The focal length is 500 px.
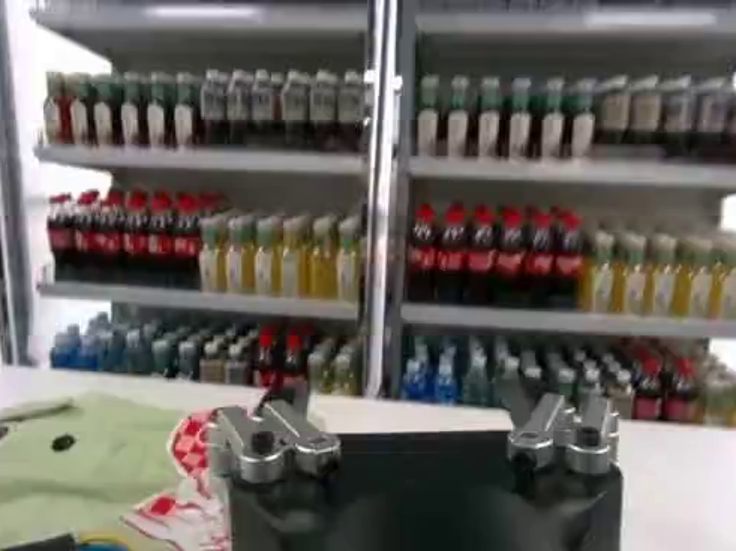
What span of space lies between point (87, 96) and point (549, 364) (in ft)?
4.577

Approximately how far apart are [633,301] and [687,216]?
46.7 cm

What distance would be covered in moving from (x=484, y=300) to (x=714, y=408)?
0.602 m

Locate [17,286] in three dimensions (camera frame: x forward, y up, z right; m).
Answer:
(2.089, -0.047, -1.424)

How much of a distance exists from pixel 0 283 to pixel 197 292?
0.500 metres

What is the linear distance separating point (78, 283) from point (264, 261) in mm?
503

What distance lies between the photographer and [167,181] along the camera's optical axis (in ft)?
5.327

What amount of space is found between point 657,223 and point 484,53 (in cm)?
70.5

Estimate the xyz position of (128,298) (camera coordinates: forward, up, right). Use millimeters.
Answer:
(1326, -61, -623)

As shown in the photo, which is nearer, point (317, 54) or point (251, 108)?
point (251, 108)

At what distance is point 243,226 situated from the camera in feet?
4.273

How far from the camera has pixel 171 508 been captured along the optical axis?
1.128ft

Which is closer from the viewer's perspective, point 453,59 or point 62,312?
point 453,59

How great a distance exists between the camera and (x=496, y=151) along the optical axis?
1.205 metres

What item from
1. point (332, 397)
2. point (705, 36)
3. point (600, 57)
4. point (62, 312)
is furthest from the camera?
point (62, 312)

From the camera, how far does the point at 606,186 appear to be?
141.1 centimetres

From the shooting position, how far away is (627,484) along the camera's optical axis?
0.384m

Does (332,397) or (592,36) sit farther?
(592,36)

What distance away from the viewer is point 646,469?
0.403 meters

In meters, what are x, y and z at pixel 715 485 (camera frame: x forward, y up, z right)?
(0.382, -0.172, 0.284)

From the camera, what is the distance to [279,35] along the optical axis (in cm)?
129.3

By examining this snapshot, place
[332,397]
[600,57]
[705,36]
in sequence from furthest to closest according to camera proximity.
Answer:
[600,57]
[705,36]
[332,397]

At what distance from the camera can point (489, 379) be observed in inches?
48.93
